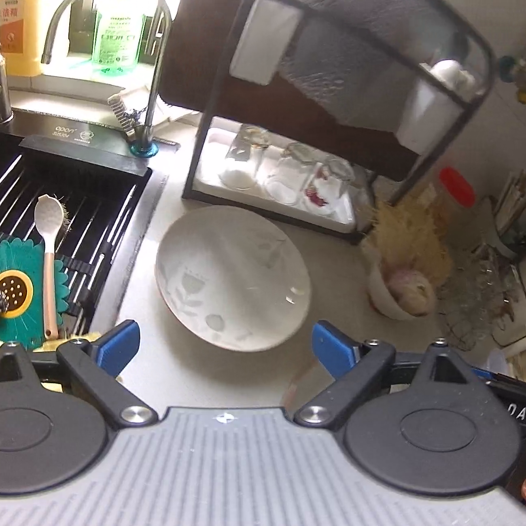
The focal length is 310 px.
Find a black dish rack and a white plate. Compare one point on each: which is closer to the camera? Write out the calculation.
Black dish rack: pixel (98, 185), depth ≈ 42.9 cm
White plate: pixel (230, 274), depth ≈ 37.4 cm
Depths: 37.4 < 42.9
Closer to the camera: white plate
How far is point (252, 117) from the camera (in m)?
0.394
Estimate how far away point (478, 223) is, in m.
0.486
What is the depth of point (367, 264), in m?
0.466
